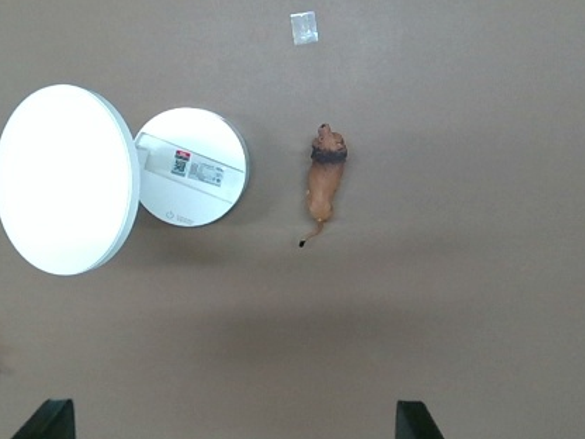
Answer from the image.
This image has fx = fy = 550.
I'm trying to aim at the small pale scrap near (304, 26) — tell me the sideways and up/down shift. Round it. Along its own axes, the gripper should go toward the small pale scrap near (304, 26) by 4 cm to the right and 21 cm up.
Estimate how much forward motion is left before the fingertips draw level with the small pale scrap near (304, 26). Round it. For the fingertips to be even with the small pale scrap near (304, 26), the arm must advance 40 cm.
